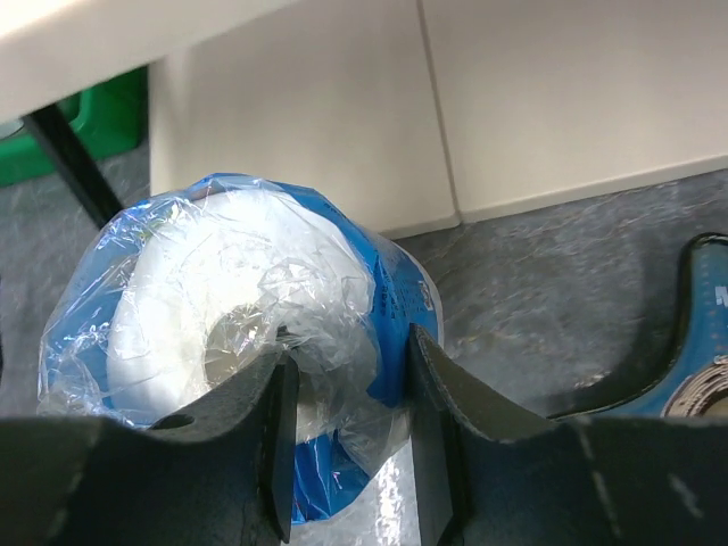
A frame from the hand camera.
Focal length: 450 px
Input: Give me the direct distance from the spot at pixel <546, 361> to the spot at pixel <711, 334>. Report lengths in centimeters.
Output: about 8.1 cm
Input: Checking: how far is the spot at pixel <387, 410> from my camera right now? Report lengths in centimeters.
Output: about 13.3 cm
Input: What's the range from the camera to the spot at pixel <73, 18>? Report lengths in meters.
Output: about 0.097 m
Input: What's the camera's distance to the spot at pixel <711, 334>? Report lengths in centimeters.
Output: about 22.1 cm
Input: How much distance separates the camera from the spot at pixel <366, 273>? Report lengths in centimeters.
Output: about 12.3 cm
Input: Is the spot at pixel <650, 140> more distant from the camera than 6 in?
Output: yep
